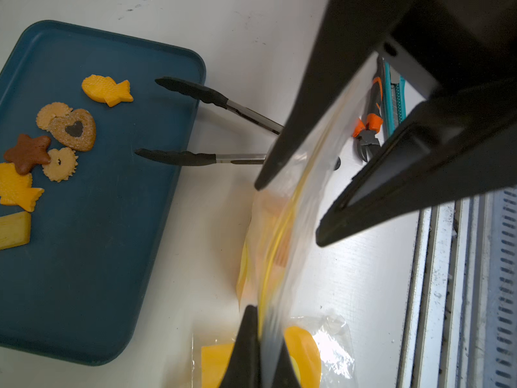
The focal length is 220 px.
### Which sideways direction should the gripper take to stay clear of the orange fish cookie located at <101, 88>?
right

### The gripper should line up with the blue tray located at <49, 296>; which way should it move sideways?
left

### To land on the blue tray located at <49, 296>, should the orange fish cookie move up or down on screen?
down

